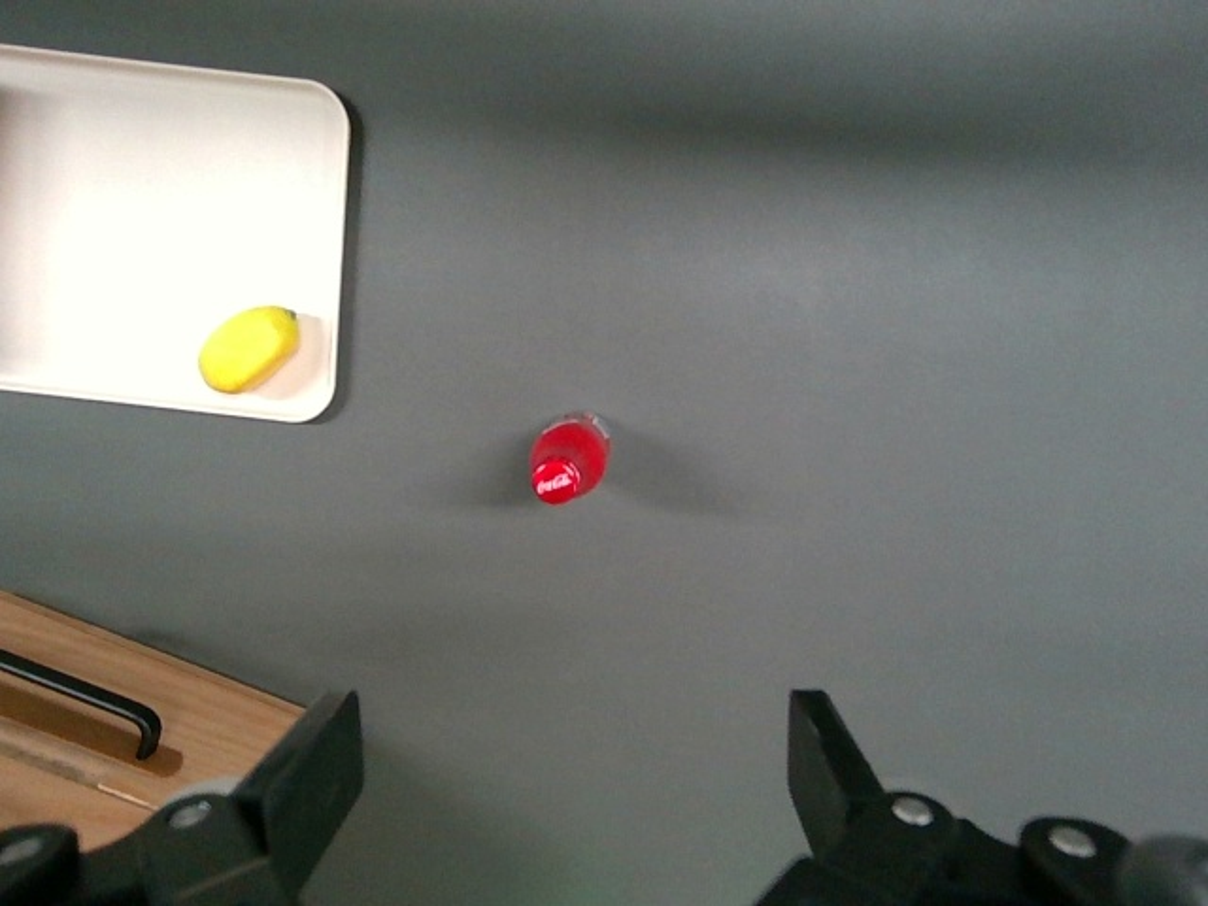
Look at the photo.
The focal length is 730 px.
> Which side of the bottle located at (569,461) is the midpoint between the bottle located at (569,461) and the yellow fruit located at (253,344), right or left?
left
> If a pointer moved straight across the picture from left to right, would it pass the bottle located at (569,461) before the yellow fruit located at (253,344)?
no
